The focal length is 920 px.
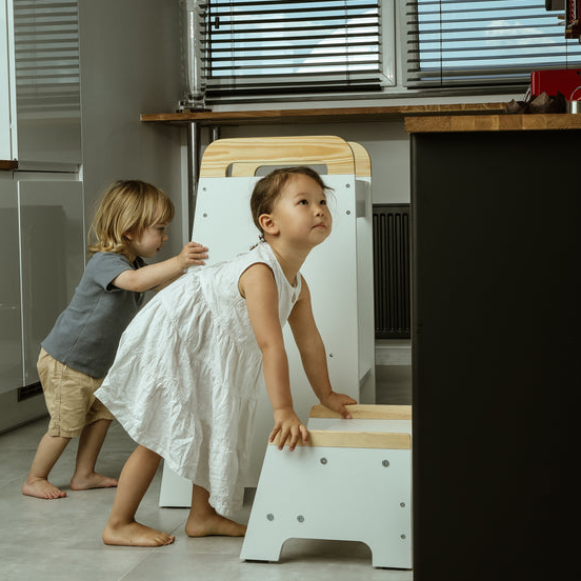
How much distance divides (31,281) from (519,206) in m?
1.70

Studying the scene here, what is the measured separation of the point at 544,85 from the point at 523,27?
54.0 inches

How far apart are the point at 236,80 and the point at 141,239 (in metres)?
2.07

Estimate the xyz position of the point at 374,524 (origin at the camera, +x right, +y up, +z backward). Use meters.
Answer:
(0.14, -0.39, -1.53)

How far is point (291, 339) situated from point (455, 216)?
0.71 m

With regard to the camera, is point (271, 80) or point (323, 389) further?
point (271, 80)

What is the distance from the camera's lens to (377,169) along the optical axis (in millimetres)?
3824

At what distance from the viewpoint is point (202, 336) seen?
1683 millimetres

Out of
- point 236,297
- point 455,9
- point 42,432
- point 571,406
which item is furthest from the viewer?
point 455,9

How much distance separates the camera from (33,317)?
2638 mm

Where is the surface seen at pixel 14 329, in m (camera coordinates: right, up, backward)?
(-0.76, -0.11, -2.54)

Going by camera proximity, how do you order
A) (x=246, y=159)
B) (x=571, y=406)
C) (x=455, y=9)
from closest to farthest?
(x=571, y=406), (x=246, y=159), (x=455, y=9)

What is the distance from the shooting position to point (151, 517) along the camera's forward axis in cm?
182

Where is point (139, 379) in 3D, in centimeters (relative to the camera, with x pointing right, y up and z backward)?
(-28, -16, -169)

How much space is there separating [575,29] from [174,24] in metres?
2.32

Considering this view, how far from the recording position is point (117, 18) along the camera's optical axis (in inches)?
130

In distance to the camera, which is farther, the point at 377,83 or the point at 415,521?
the point at 377,83

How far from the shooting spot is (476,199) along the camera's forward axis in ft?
4.29

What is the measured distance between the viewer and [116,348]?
2108mm

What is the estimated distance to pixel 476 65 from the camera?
12.3 feet

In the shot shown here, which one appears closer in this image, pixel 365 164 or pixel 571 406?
pixel 571 406

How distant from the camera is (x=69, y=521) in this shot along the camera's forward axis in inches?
70.8

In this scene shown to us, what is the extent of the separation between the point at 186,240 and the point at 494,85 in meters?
1.43
